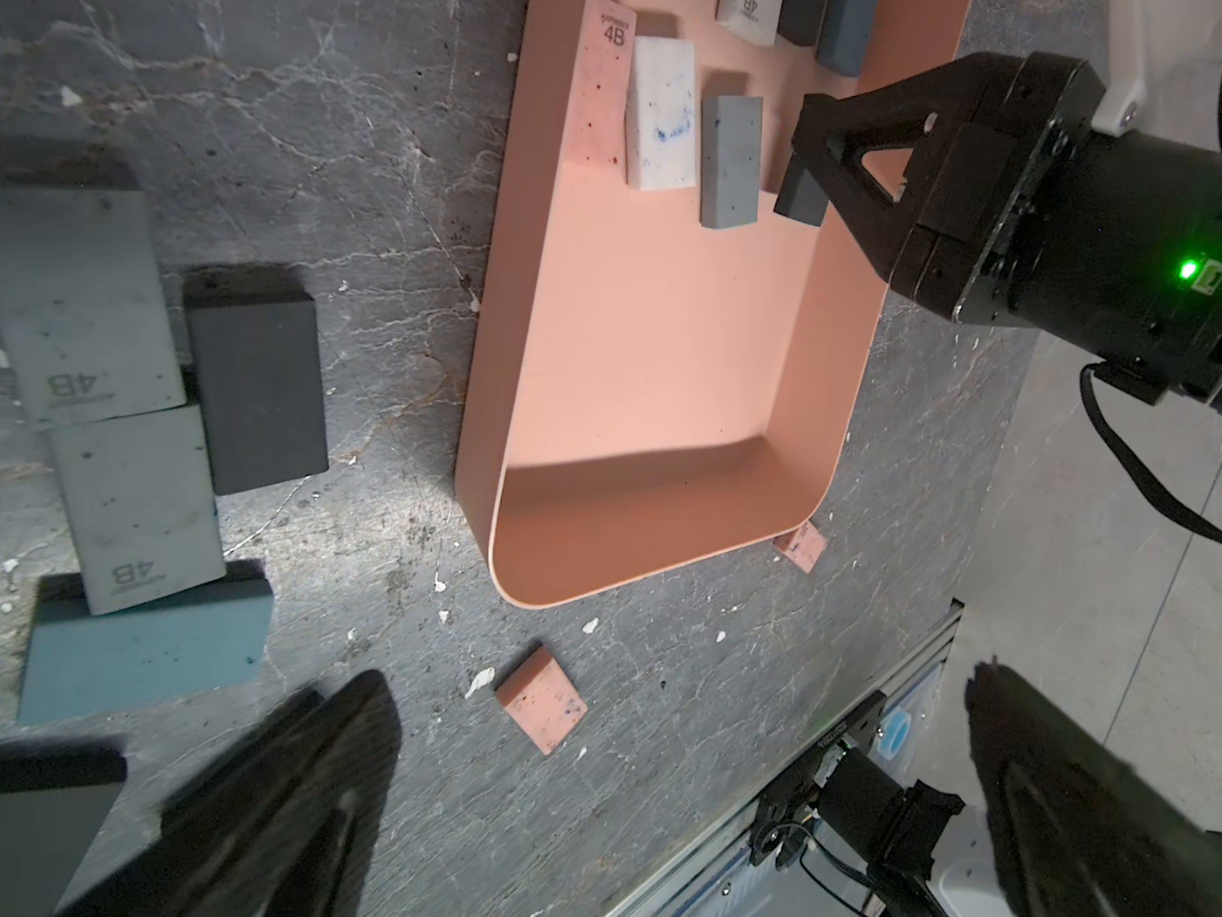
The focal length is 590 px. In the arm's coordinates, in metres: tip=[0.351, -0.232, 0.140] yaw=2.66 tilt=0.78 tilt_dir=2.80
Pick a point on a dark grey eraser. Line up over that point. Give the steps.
Dark grey eraser: at (61, 244)
Spot straight below the gripper: (400, 441)
Error right in the image ≈ -0.056 m
Error up in the image ≈ 0.063 m
Image right, in the arm's axes = (cos(yaw), sin(yaw)) = (cos(2.66), sin(2.66)) = (-0.886, 0.463)
Image up, in the arm's axes = (-sin(yaw), cos(yaw)) = (-0.463, -0.886)
Move = error right * image right + error up * image up = -0.056 * (-0.886, 0.463) + 0.063 * (-0.463, -0.886) = (0.020, -0.082) m
New position = tip + move = (0.351, -0.232) + (0.020, -0.082) = (0.371, -0.314) m
Distance to move = sqrt(0.020^2 + (-0.082)^2) = 0.084 m
Lined up already (within 0.02 m)? 0.084 >= 0.02, so no
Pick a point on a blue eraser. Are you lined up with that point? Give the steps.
Blue eraser: at (183, 644)
Spot straight below the gripper: (400, 441)
Error right in the image ≈ -0.060 m
Error up in the image ≈ -0.030 m
Image right, in the arm's axes = (cos(yaw), sin(yaw)) = (cos(2.66), sin(2.66)) = (-0.886, 0.463)
Image up, in the arm's axes = (-sin(yaw), cos(yaw)) = (-0.463, -0.886)
Move = error right * image right + error up * image up = -0.060 * (-0.886, 0.463) + (-0.030) * (-0.463, -0.886) = (0.067, -0.001) m
New position = tip + move = (0.351, -0.232) + (0.067, -0.001) = (0.418, -0.233) m
Distance to move = sqrt(0.067^2 + (-0.001)^2) = 0.067 m
Lined up (within 0.02 m)? 0.067 >= 0.02, so no
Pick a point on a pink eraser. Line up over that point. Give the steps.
Pink eraser: at (608, 18)
Spot straight below the gripper: (400, 441)
Error right in the image ≈ 0.071 m
Error up in the image ≈ 0.110 m
Image right, in the arm's axes = (cos(yaw), sin(yaw)) = (cos(2.66), sin(2.66)) = (-0.886, 0.463)
Image up, in the arm's axes = (-sin(yaw), cos(yaw)) = (-0.463, -0.886)
Move = error right * image right + error up * image up = 0.071 * (-0.886, 0.463) + 0.110 * (-0.463, -0.886) = (-0.114, -0.065) m
New position = tip + move = (0.351, -0.232) + (-0.114, -0.065) = (0.237, -0.297) m
Distance to move = sqrt((-0.114)^2 + (-0.065)^2) = 0.131 m
Lined up already (within 0.02 m)? 0.131 >= 0.02, so no
